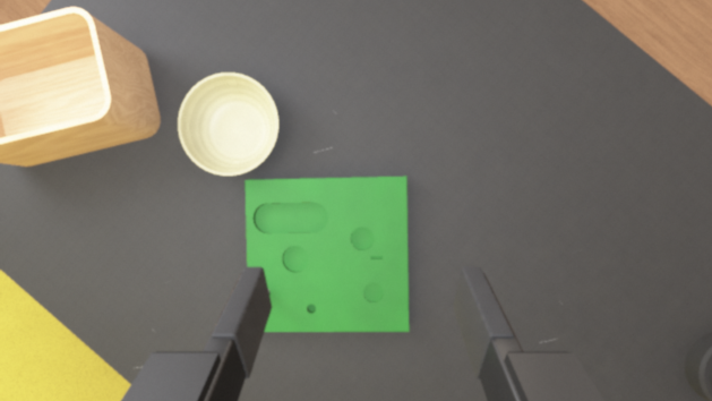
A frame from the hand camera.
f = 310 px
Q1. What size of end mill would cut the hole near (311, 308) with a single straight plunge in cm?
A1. 1 centimeter.

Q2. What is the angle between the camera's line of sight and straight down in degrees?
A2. 4 degrees.

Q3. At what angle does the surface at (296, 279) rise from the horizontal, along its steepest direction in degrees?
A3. 0 degrees.

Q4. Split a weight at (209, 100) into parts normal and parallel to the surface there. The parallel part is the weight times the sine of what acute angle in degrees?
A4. 44 degrees.

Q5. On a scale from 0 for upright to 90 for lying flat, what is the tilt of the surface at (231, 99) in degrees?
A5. 59 degrees.

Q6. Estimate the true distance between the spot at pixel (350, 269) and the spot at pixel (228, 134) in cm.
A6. 23 centimeters.

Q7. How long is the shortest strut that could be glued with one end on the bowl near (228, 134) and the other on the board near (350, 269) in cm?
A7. 1 centimeter.

